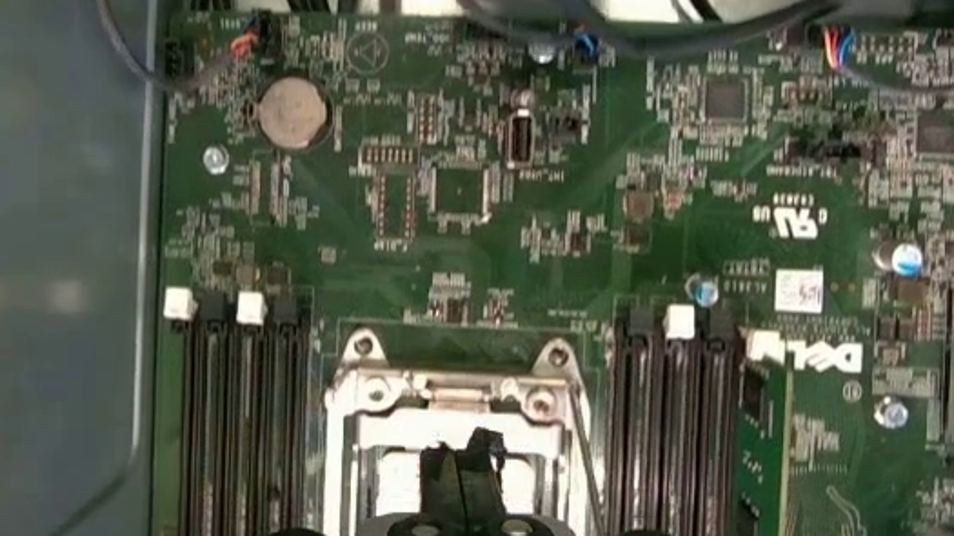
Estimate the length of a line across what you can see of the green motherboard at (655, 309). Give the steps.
Actual size ≈ 21.9 cm
Opposite edges: (164, 295), (948, 318)
Size in pixels = √((948 − 164)² + (318 − 295)²) = 784 px
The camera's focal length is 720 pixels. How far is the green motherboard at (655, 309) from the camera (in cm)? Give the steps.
Depth = focal length × actual size / size in pixels = 720 × 21.9 / 784 = 20.1 cm
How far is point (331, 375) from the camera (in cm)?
21.2
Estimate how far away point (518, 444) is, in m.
0.201
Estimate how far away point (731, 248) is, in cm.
20.4
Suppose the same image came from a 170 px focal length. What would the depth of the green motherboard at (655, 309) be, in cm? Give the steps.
Depth = focal length × actual size / size in pixels = 170 × 21.9 / 784 = 4.7 cm
